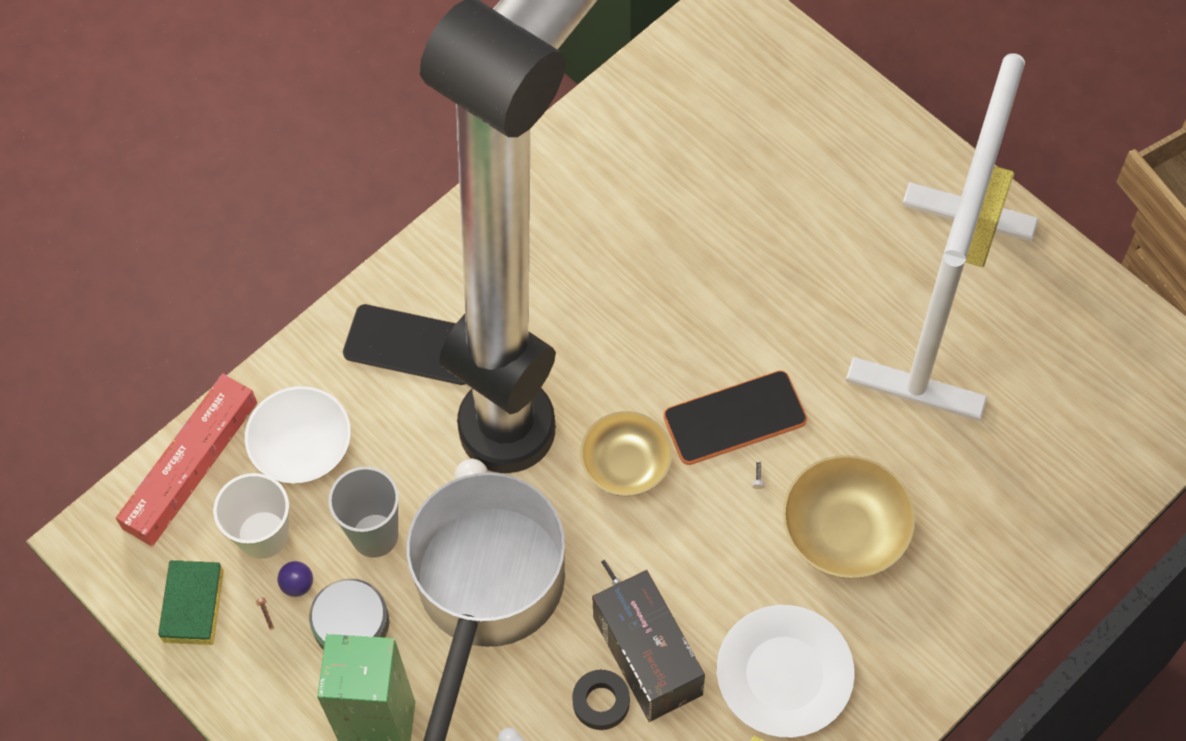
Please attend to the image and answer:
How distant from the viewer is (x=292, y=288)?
3.430 meters

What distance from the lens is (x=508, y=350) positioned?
2.116 m

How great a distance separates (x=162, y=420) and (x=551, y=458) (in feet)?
3.881

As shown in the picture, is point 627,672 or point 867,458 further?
point 867,458

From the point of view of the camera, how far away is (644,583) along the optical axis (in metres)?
2.194

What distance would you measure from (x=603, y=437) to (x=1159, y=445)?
63.5 cm

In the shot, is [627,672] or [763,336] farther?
[763,336]

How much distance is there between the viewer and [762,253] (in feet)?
8.052

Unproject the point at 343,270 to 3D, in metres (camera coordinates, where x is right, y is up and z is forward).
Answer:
(-0.420, 0.168, 3.443)

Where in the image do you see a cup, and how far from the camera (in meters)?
(367,509), 2.298 meters

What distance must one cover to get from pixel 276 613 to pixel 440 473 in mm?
243

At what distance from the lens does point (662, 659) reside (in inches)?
84.89

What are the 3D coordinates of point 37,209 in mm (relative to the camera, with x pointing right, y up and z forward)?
(-951, 275, 3506)

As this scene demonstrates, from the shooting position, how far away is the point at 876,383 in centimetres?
236.3

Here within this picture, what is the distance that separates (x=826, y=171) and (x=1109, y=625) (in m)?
0.843

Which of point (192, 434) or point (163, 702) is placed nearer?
point (192, 434)

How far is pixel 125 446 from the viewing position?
10.855 ft

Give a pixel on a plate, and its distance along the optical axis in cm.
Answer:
(785, 671), 222.3 cm

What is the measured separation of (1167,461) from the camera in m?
2.327
